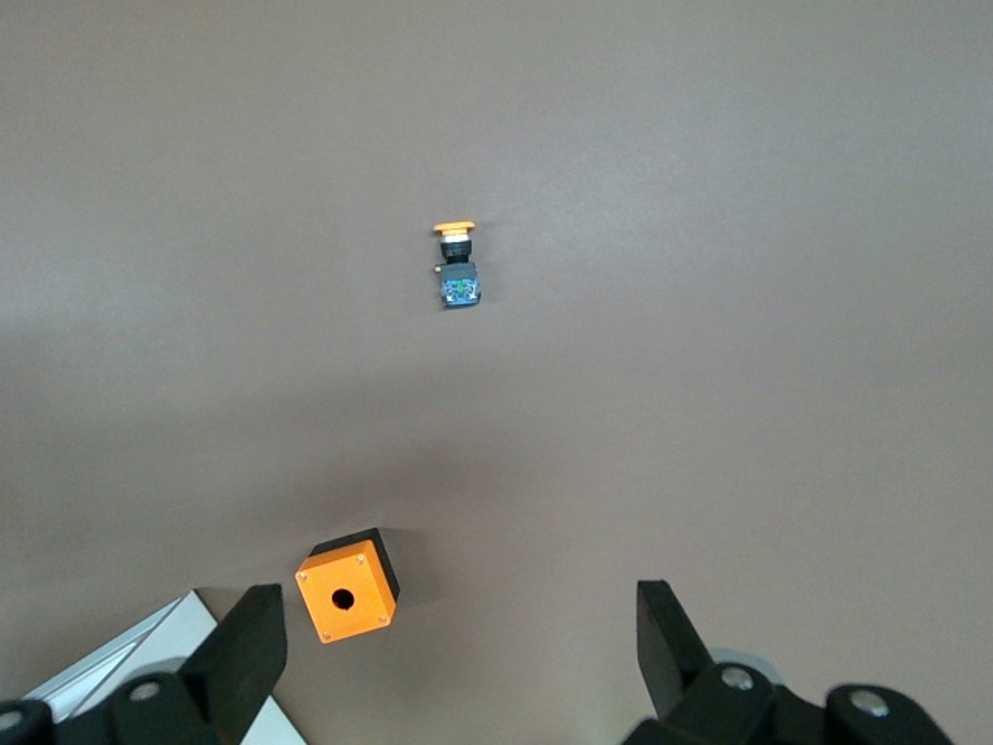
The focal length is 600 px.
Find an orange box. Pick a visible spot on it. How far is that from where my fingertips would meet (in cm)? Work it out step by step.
Where the fingertips would meet: at (460, 593), depth: about 16.4 cm
Orange box: at (348, 585), depth: about 57.1 cm
Ahead = object depth - fingertip depth = 57.1 - 16.4 = 40.7 cm
Right of the fingertips: about -13.4 cm
Down from the fingertips: about 14.1 cm
Total distance = sqrt(ahead^2 + right^2 + down^2) = sqrt(40.7^2 + (-13.4)^2 + 14.1^2) = 45.1 cm
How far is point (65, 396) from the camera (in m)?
0.605
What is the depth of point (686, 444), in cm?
61.2
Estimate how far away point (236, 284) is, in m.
0.588
